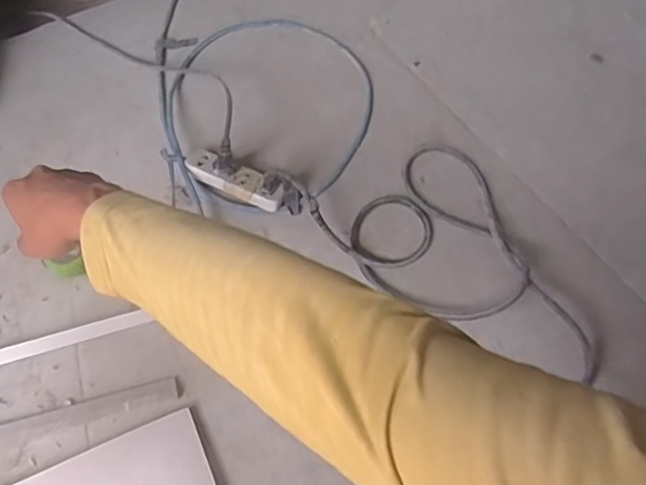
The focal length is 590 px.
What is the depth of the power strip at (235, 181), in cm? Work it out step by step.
Endpoints: (186, 160), (282, 198)
Physical size ≈ 13.8 cm
Apparent size = sqrt((282 - 186)^2 + (198 - 160)^2) = 103 px
Distance = focal length * physical size / apparent size = 590 * 13.8 / 103 = 79.0 cm
